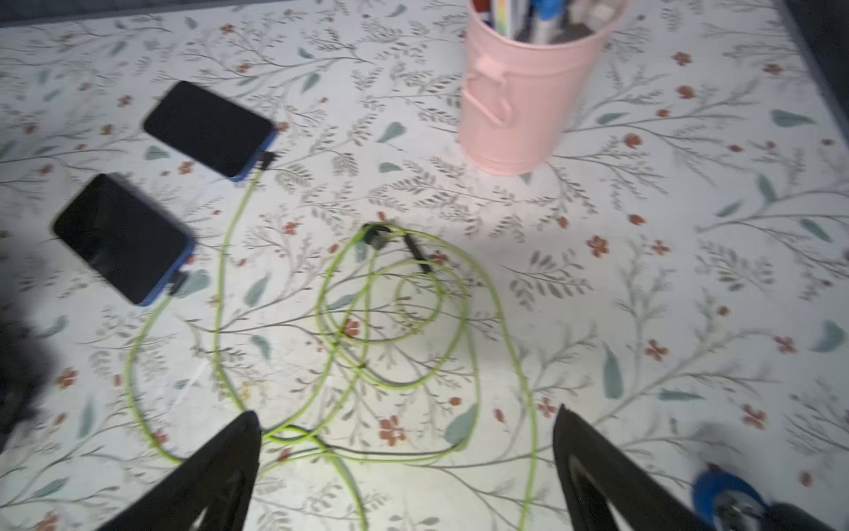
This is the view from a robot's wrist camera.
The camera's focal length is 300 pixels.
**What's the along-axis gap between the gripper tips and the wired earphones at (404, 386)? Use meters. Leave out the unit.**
0.094

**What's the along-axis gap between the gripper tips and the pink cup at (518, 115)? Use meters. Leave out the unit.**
0.159

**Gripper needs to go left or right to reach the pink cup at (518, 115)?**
right

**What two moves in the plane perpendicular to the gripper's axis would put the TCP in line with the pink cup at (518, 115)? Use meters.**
right by 0.071, then up by 0.080

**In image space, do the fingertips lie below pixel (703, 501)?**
no

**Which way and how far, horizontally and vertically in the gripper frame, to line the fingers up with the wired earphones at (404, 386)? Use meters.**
left by 0.006, then down by 0.086

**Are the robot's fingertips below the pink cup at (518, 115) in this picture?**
yes

